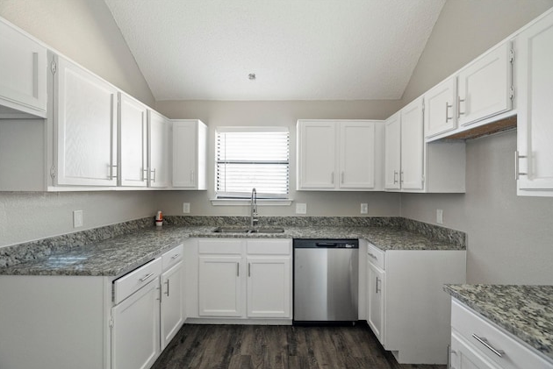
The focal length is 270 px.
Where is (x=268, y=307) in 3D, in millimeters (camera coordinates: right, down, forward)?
(-83, 1226, 2699)

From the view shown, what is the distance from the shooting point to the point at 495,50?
4.68 ft

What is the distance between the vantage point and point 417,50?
2.81 m

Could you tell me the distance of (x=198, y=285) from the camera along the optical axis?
8.92 ft

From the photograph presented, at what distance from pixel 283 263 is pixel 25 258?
1943 millimetres

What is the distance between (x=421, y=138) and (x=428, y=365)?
183 centimetres

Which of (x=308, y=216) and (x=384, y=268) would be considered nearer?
(x=384, y=268)

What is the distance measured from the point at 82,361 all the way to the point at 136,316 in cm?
34

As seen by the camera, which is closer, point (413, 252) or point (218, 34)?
point (413, 252)

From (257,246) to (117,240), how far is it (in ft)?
4.12

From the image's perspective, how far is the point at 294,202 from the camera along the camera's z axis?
3.38 meters

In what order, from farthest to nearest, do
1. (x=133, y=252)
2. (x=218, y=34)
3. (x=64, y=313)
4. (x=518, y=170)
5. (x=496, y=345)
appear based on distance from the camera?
1. (x=218, y=34)
2. (x=133, y=252)
3. (x=64, y=313)
4. (x=518, y=170)
5. (x=496, y=345)

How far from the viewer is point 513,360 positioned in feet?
3.16

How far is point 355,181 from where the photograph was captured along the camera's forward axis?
3028mm

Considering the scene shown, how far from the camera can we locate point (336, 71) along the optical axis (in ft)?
9.95

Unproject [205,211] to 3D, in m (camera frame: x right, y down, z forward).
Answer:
(-0.88, 0.34, 3.39)

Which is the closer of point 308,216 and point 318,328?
point 318,328

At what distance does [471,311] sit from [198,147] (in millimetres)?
2754

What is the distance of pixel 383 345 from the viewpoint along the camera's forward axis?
2280 millimetres

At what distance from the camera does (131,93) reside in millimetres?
2838

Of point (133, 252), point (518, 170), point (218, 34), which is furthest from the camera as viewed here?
point (218, 34)

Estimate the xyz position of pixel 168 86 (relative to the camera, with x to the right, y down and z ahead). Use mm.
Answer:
(-1290, -1170, 3235)

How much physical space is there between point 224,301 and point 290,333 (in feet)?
2.37
